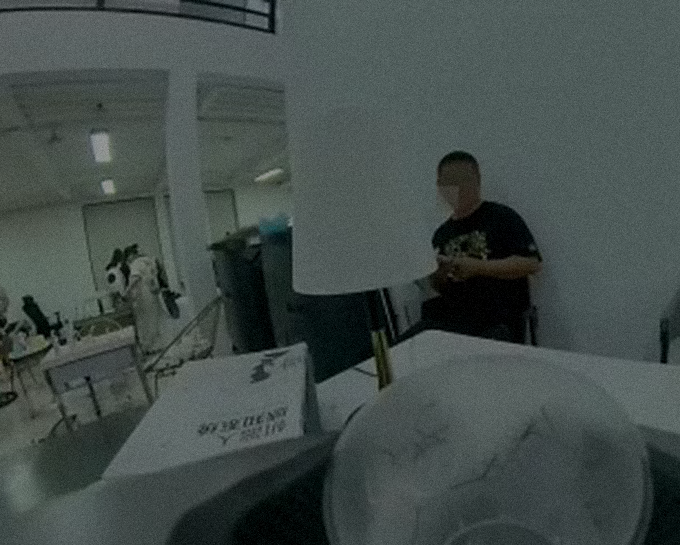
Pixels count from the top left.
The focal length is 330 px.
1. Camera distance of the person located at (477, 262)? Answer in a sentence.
That's 121.9 centimeters.
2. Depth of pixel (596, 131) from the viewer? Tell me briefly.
Approximately 93.2 centimeters.
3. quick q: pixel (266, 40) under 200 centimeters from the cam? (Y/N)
N.
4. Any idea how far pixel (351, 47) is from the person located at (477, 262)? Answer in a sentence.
It comes to 176.7 centimeters.
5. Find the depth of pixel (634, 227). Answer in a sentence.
Pixel (634, 227) sits about 88.0 centimeters away.
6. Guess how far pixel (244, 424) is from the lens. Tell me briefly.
Roughly 33.0 centimeters from the viewpoint.
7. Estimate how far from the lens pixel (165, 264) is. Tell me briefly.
Approximately 679.4 centimeters.
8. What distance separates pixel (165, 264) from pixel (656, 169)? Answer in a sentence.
That's roughly 753.0 centimeters.
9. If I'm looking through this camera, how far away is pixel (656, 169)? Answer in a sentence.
I'd say 77.4 centimeters.
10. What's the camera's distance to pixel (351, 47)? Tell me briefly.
205.2 centimeters or so.
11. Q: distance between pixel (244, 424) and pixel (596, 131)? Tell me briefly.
Straight line: 137.5 centimeters.
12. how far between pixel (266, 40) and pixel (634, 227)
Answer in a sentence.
It's about 321.0 centimeters.
